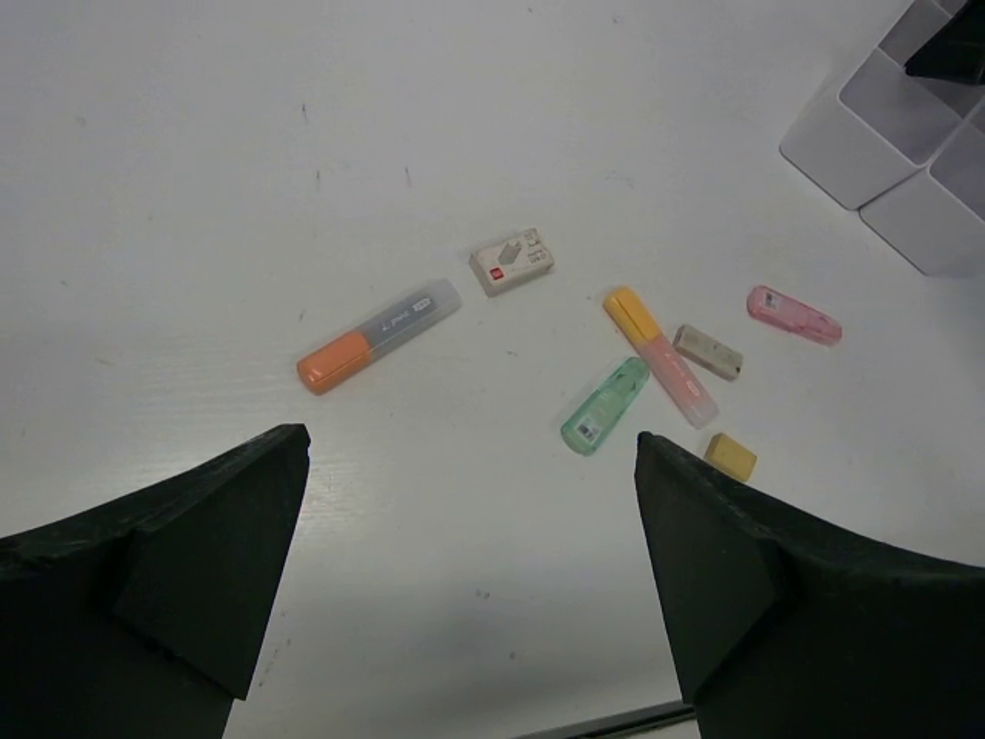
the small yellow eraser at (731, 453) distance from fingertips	13 inches
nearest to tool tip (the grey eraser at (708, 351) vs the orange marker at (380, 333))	the orange marker
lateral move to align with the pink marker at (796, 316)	right by 10 inches
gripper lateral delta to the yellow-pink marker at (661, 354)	right by 5 inches
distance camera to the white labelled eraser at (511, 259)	17 inches
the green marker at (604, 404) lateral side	right
